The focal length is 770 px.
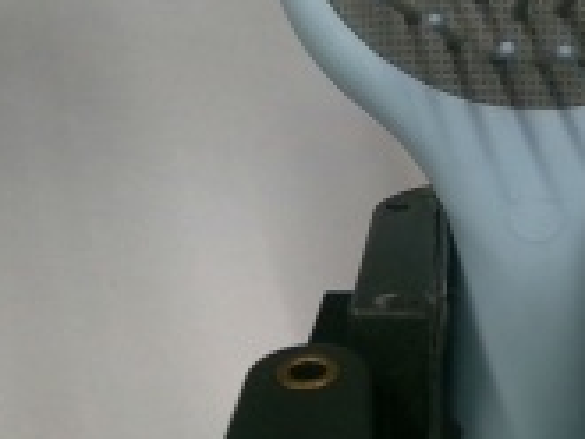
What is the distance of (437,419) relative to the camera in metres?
0.074

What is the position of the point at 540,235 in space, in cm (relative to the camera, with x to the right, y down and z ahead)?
(2.9, 0.2, 8.8)

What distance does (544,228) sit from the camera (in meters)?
0.088

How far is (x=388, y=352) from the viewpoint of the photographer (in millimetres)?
72

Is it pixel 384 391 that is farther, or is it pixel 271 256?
pixel 271 256

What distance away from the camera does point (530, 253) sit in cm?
8.8

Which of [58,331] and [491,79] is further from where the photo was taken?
[58,331]

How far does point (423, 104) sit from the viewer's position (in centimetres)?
9.2

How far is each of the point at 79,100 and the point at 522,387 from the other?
29.2 centimetres

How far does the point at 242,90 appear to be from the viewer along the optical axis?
352 millimetres

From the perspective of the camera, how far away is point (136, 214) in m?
0.325

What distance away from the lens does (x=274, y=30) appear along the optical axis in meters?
0.367

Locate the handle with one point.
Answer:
[530,366]

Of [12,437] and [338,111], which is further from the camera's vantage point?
[338,111]

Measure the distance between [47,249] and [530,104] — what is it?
258mm

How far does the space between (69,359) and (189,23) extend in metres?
0.158

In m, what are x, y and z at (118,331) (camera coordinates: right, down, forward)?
(-0.062, 0.041, 0.306)
